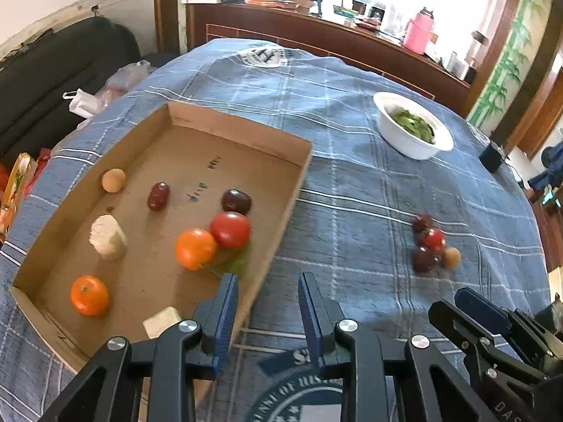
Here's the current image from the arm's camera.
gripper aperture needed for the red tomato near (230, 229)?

About 0.035 meters.

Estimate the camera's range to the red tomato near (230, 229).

0.199 meters from the camera.

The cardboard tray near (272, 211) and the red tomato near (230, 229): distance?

Estimated: 0.060 meters.

